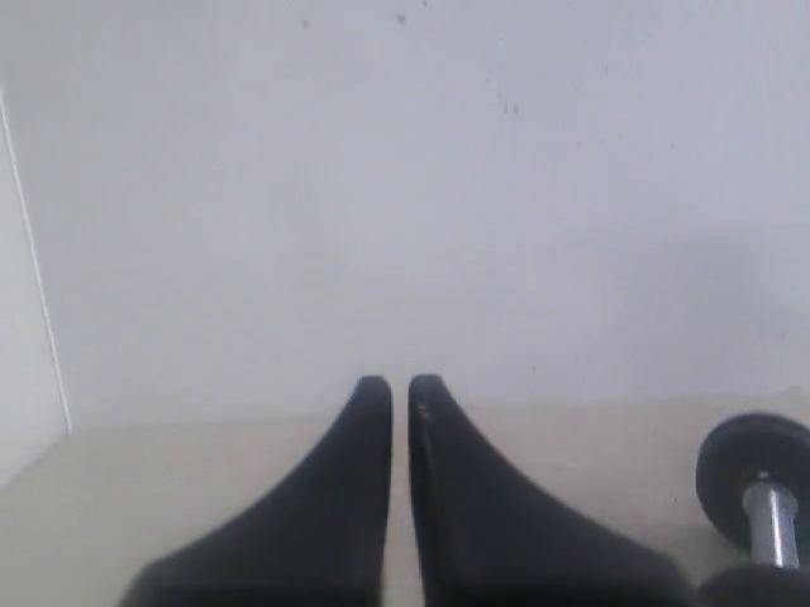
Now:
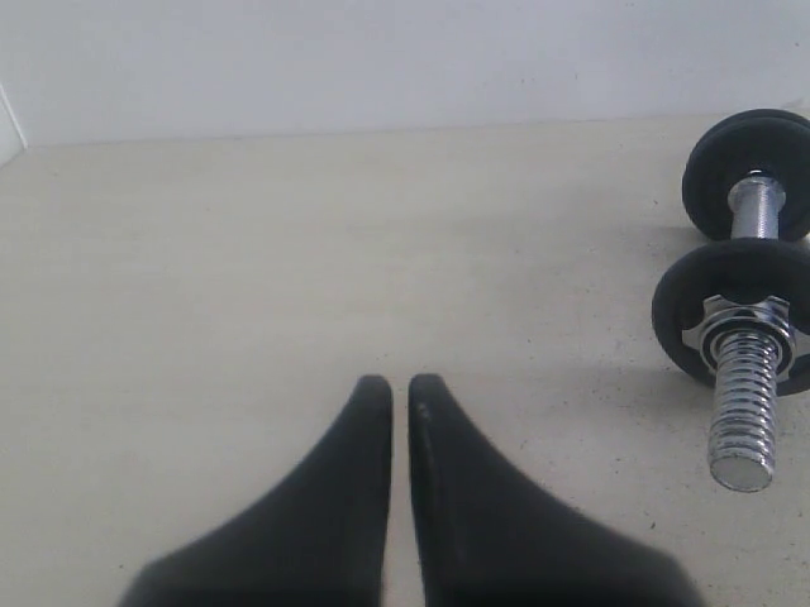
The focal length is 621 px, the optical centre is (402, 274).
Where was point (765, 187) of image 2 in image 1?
[775, 494]
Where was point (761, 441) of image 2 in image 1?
out of view
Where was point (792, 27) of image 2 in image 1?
[775, 324]
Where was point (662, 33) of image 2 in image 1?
[656, 329]
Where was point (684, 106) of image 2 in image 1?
[687, 392]
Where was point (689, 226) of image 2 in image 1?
[710, 526]
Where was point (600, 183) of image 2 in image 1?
[617, 473]
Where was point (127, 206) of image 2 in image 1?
[156, 492]
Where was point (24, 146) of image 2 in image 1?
[69, 428]
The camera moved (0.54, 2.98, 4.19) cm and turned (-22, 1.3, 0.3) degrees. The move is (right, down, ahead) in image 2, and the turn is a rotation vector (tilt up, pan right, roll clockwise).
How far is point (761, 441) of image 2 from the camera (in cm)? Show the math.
Same point in image 1: out of view, so can't triangulate
Depth ≈ 22.7 cm
